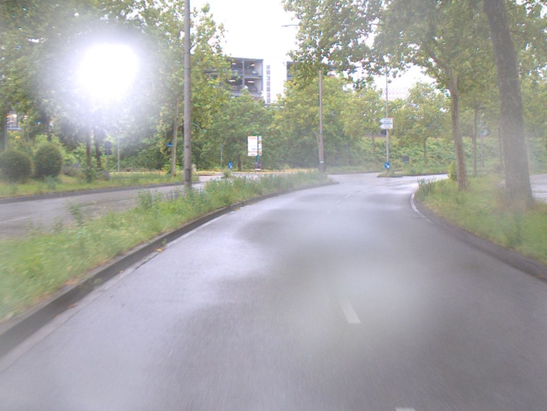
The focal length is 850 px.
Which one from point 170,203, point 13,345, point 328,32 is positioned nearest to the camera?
point 13,345

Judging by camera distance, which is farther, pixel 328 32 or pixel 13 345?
pixel 328 32

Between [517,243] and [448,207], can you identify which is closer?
[517,243]

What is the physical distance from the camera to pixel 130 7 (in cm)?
4105

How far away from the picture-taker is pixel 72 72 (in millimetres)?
44451

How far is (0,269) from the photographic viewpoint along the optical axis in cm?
880

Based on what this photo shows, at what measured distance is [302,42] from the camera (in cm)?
3661

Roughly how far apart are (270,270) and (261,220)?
33.4 ft

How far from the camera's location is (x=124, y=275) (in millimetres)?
11322

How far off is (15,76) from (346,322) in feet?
108

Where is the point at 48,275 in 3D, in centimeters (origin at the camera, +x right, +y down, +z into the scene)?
(-234, 69, 882)

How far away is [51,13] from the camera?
1098 inches

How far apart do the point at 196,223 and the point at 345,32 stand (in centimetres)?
1793

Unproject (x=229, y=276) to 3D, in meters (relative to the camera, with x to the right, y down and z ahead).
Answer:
(-0.58, 0.90, 11.33)

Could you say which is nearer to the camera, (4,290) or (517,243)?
(4,290)

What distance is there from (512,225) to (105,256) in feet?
31.0

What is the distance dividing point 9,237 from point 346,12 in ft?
83.4

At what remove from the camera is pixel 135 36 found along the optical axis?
39296 millimetres

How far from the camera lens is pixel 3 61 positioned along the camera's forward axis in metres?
40.7

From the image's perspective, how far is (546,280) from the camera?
11788 millimetres

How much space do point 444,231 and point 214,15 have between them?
39.8 meters

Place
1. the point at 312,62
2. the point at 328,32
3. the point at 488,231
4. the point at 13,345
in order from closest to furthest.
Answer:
the point at 13,345
the point at 488,231
the point at 328,32
the point at 312,62

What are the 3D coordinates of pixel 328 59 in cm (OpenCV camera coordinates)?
(247, -624, 3799)
